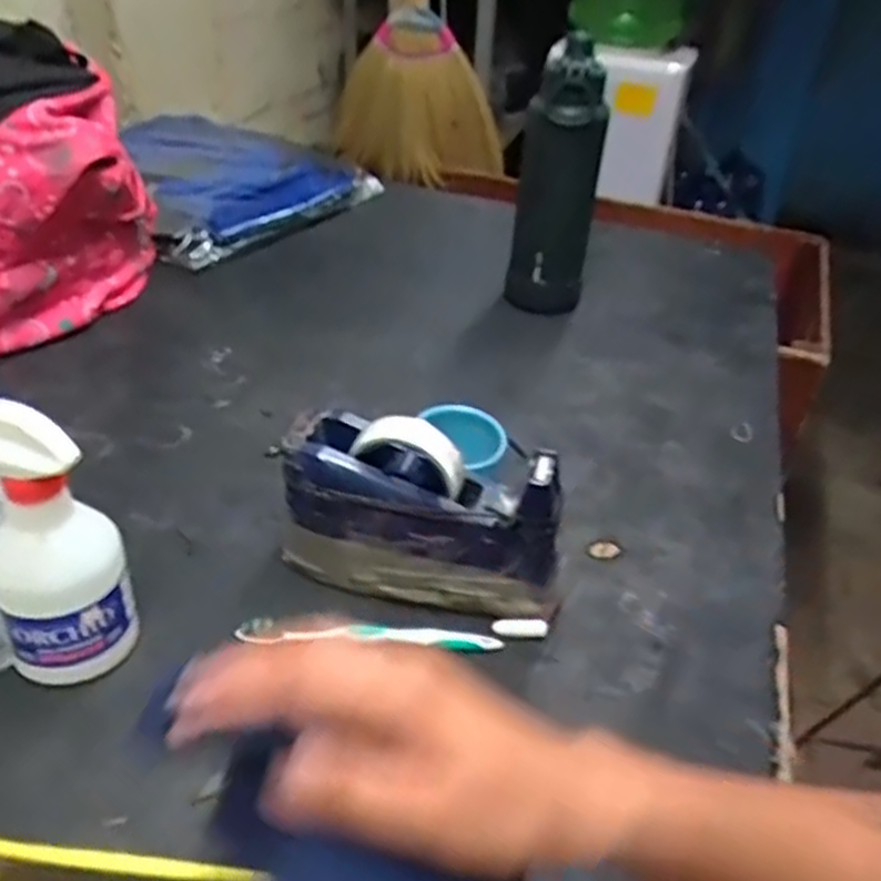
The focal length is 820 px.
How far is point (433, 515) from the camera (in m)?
0.556
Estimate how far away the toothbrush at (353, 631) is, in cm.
56.6
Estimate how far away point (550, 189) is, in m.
0.910
